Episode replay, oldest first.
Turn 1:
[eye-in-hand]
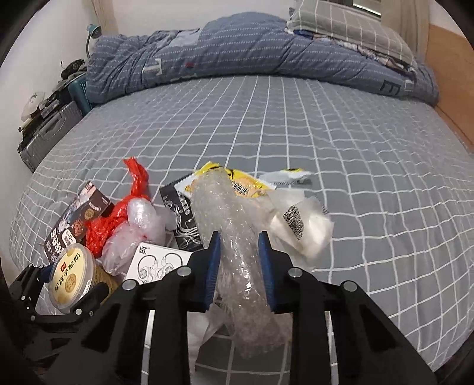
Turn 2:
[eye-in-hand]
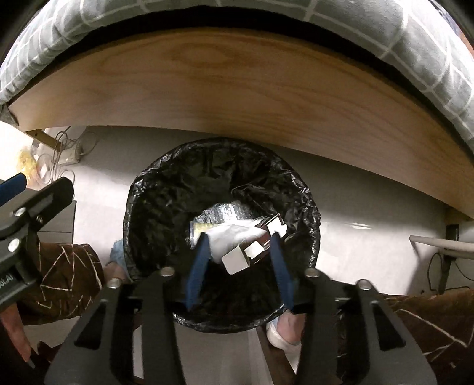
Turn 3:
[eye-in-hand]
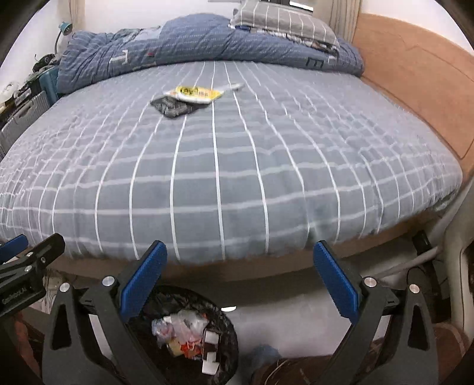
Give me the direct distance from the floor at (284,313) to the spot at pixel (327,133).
57.1 centimeters
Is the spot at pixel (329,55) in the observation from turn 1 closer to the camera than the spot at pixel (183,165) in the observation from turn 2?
no
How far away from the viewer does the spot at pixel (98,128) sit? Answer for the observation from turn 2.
52.8 centimeters
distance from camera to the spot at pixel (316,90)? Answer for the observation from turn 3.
45.7 centimeters
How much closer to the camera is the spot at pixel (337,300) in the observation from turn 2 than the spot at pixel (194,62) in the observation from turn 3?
69.1 centimeters
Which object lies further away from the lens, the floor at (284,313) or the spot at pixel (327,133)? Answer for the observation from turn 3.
the floor at (284,313)
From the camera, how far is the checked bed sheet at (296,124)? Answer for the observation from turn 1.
36.9 centimeters
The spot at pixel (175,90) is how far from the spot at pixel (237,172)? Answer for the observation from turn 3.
29.2 centimeters
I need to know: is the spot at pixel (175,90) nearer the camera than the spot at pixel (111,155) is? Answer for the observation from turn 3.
no
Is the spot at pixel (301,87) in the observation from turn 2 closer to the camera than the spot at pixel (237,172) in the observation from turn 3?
yes
